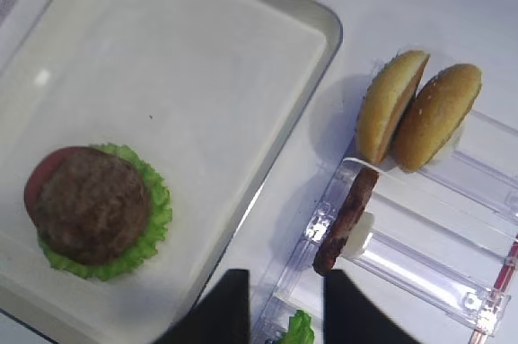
Along the line the hand is pointing, how far ahead of the fingertips does the patty at pixel (92, 206) lie? Measure in centimetres. Tell me briefly. -> The approach depth from the fingertips to the patty at pixel (92, 206) is about 22.5 cm.
Does the patty at pixel (92, 206) appear on the left or right relative to the tool tip? Tell me briefly. -> To reach the patty at pixel (92, 206), the hand has to go left.
